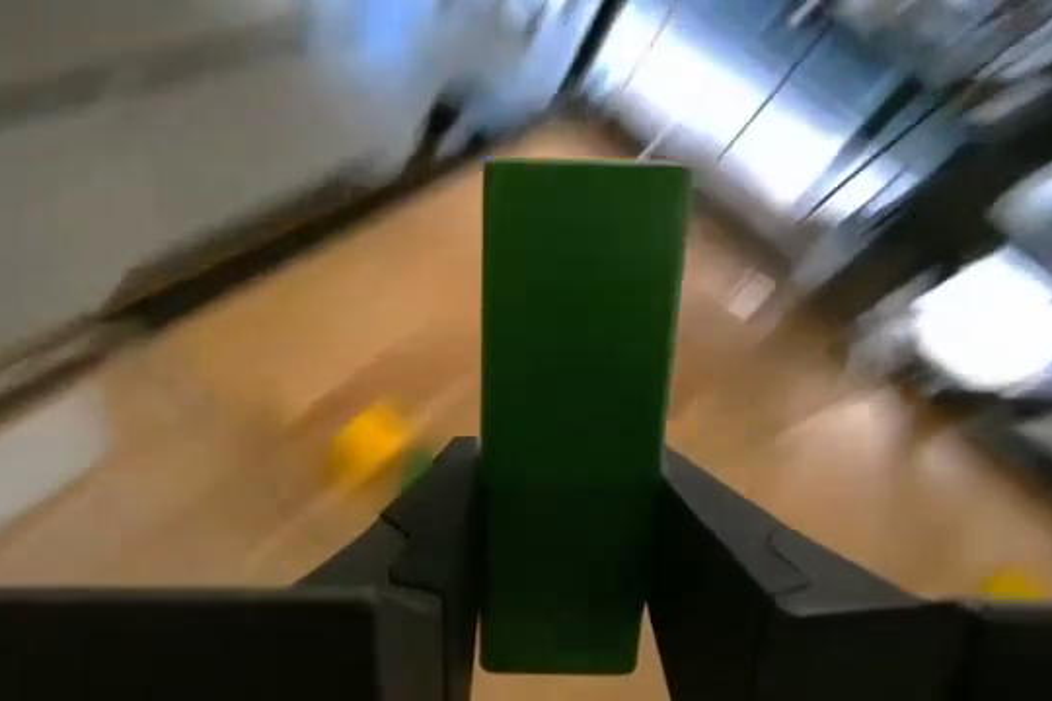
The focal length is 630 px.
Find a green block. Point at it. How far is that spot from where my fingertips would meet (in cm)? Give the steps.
Where the fingertips would meet: pixel (559, 466), depth: about 11.0 cm
Green block: pixel (583, 236), depth: about 7.7 cm
Ahead = object depth - fingertip depth = 7.7 - 11.0 = -3.3 cm
Right of the fingertips: about 0.0 cm
Down from the fingertips: about -3.4 cm
Total distance = sqrt(ahead^2 + right^2 + down^2) = sqrt((-3.3)^2 + 0.0^2 + (-3.4)^2) = 4.7 cm
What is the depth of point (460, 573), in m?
0.07
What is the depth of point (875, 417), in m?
0.60
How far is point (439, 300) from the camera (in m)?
0.49
